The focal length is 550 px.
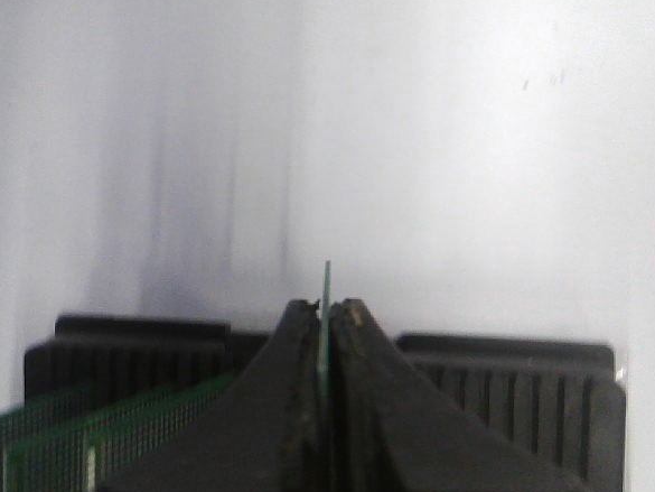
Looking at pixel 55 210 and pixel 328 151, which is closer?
pixel 328 151

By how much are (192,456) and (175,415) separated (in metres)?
0.158

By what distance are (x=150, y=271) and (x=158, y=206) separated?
0.111 ft

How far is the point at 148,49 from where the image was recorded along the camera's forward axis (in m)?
0.290

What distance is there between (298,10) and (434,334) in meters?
0.177

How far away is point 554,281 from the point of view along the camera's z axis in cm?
25.7

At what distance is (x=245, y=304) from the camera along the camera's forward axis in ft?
0.912

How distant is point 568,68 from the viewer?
25.8 centimetres

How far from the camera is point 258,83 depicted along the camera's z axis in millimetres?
281

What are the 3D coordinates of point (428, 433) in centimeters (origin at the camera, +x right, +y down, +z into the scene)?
(1.2, 2.2, 6.8)

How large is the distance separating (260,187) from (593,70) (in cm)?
17.0

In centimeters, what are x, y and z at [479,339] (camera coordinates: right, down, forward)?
(7.0, 4.3, 25.8)

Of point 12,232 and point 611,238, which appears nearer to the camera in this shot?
point 611,238

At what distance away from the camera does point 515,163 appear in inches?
10.27

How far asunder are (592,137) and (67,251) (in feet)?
0.883

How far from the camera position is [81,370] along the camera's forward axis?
25.1cm

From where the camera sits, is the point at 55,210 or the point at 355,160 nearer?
the point at 355,160

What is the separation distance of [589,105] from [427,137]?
76 mm

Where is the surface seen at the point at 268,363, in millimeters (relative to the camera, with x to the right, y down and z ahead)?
(-10, 19, 92)

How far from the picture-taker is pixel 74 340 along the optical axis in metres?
0.262

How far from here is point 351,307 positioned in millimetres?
118
